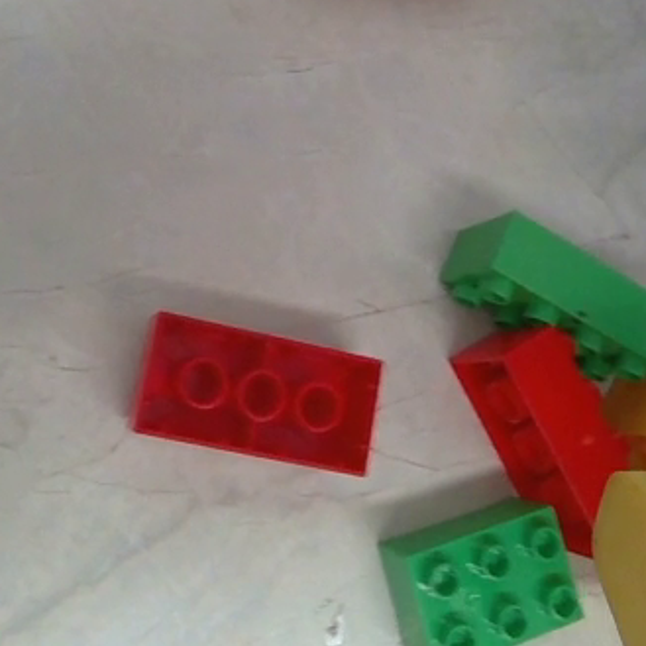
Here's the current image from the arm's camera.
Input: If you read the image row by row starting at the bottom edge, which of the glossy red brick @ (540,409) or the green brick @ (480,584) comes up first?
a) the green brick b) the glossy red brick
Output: a
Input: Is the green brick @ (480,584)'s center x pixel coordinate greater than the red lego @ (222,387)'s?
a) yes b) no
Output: a
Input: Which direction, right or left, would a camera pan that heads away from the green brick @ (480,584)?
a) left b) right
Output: a
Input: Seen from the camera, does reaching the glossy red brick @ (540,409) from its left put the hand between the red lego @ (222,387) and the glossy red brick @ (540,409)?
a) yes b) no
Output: a
